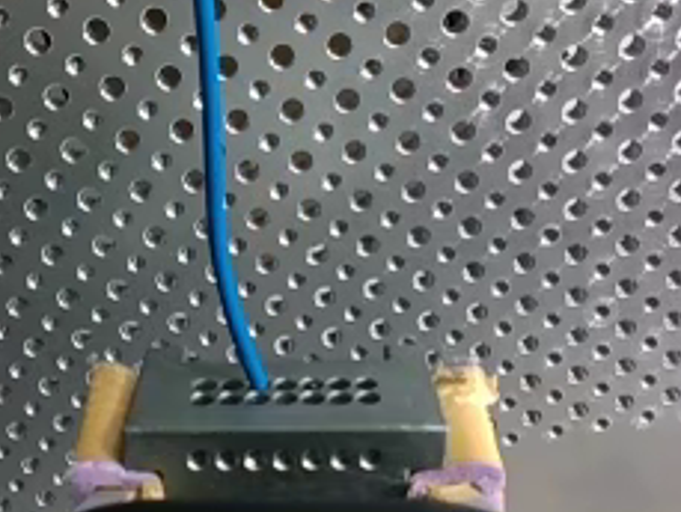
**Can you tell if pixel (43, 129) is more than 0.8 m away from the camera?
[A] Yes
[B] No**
[B]

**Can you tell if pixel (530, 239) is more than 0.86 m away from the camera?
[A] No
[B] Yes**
[A]

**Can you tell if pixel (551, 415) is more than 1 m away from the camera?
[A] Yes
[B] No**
[B]

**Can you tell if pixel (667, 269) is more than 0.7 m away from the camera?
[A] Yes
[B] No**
[B]

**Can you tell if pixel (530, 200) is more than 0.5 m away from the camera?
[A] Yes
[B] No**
[B]

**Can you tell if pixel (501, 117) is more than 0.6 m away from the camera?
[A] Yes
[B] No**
[B]

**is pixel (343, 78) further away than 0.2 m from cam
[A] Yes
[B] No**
[A]

